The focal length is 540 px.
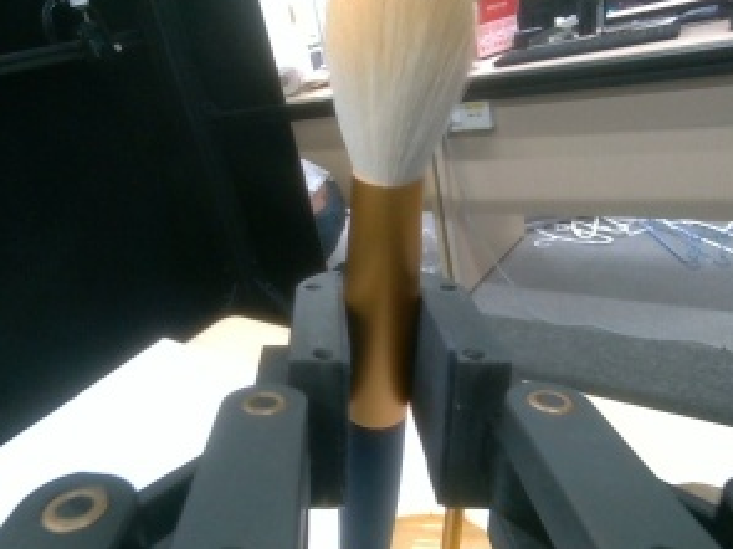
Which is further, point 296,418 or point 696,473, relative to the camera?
point 696,473

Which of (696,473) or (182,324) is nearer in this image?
(696,473)

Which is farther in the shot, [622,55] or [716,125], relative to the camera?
[716,125]

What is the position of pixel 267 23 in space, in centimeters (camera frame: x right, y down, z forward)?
(-22.5, -56.5, 120.6)

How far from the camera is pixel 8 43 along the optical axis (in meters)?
1.070

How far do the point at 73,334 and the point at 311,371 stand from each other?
133.0cm

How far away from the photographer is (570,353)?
1.591 metres

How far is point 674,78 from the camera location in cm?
104.0

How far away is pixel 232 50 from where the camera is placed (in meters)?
1.253

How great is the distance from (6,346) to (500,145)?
54.53 inches

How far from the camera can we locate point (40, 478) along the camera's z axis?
1.460ft

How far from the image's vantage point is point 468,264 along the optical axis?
1.929 metres

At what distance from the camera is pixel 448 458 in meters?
0.079

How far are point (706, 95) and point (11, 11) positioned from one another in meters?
1.570

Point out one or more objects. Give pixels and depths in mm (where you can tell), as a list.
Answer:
- large makeup brush (386, 170)
- cup (421, 547): 244 mm

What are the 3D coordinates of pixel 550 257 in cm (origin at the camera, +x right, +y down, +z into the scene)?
(69.8, -6.6, 212.4)

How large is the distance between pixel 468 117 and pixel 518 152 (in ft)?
0.580

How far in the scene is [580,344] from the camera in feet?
5.320
